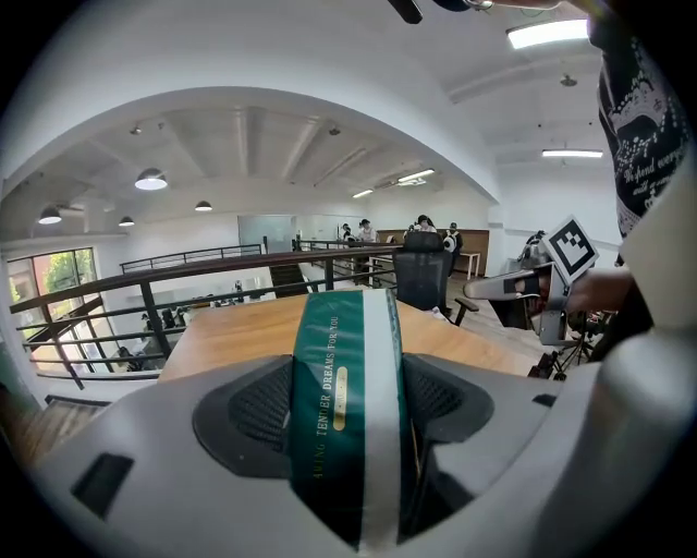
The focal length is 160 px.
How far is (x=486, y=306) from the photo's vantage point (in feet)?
7.71

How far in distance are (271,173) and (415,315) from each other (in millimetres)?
6636

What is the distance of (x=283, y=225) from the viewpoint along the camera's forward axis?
19.829ft

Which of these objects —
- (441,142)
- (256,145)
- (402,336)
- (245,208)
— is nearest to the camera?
(402,336)

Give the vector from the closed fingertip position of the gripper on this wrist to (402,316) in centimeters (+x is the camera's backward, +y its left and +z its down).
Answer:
(-57.1, -23.5, 11.8)

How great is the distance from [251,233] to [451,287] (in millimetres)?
6546

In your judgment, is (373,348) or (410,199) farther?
(410,199)

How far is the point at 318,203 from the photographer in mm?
6520

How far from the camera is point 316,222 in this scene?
661.1 cm

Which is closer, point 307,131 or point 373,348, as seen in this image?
point 373,348

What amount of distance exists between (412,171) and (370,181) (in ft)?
6.01

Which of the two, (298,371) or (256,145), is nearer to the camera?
(298,371)

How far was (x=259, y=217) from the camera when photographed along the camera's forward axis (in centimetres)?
549.3

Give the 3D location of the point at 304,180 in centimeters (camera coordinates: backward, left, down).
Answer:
(-585.5, 166.9, -385.2)

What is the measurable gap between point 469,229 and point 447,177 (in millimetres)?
1802

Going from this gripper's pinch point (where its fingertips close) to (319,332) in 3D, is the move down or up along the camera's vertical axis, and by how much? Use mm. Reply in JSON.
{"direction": "up", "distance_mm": 19}

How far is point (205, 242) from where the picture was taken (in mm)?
4593

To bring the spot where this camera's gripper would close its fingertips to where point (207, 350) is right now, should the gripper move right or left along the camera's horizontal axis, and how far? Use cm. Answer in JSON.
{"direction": "left", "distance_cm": 46.3}

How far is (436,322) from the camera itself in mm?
618

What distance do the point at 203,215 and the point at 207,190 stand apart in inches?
34.51

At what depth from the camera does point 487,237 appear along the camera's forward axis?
360.8cm

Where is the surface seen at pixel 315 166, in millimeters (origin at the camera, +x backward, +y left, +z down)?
(-4754, 1027, -3664)

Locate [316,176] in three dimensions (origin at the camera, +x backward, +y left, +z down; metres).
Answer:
(-5.562, 1.135, -3.824)

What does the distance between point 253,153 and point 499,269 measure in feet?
24.40

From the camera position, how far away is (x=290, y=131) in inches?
117.52

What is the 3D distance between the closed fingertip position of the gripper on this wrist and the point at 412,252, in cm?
131.7

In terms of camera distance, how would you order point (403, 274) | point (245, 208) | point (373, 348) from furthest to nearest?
point (245, 208), point (403, 274), point (373, 348)
